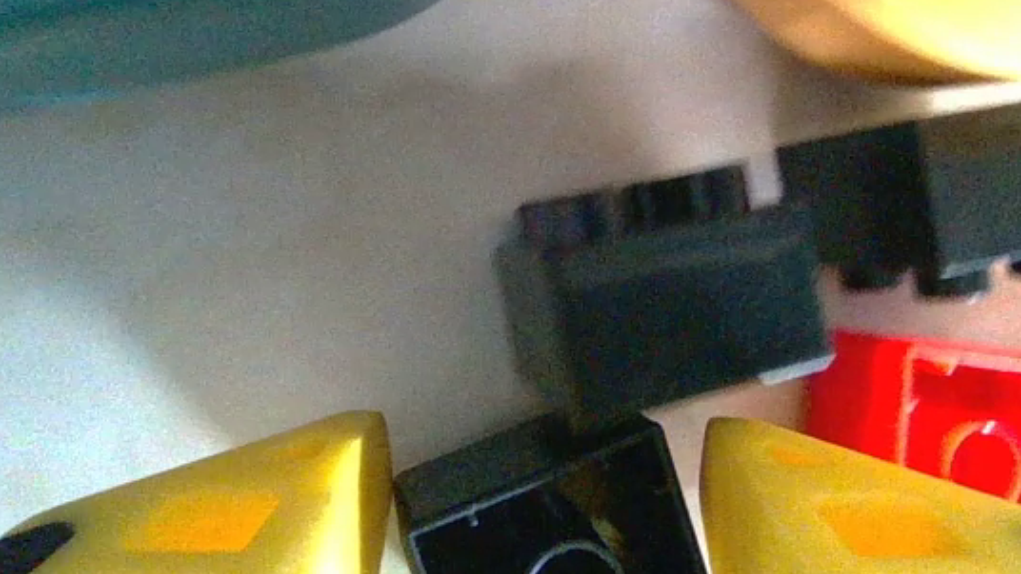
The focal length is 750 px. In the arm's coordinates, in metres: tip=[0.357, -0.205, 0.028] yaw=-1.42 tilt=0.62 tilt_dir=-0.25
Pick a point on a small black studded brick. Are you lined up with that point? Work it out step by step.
Small black studded brick: pixel (557, 565)
Going straight down, the gripper lands at: (546, 453)
Gap right in the picture ≈ 0.000 m
Gap up in the picture ≈ -0.012 m
Picture right, in the arm's axes = (cos(yaw), sin(yaw)) = (cos(-1.42), sin(-1.42)) = (0.150, -0.989)
Picture up, in the arm's axes = (-sin(yaw), cos(yaw)) = (0.989, 0.150)
Move = gap right · picture right + gap up · picture up = 0.000 · (0.150, -0.989) + (-0.012) · (0.989, 0.150) = (-0.012, -0.002) m
Target = tip + move = (0.357, -0.205) + (-0.012, -0.002) = (0.345, -0.207) m
Length of the move = √((-0.012)² + (-0.002)²) = 0.012 m
Lined up (within 0.02 m)? 0.012 < 0.02, so yes
